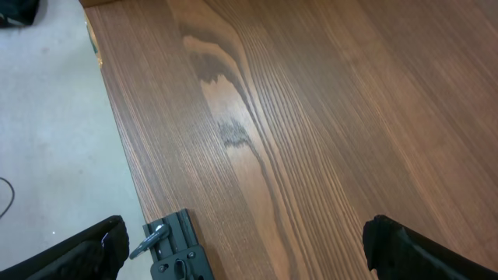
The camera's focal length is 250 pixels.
As far as I can tell, the black clamp is 32 cm from the camera.
The horizontal offset in the image from the tool tip to the black clamp is 9 cm to the left.
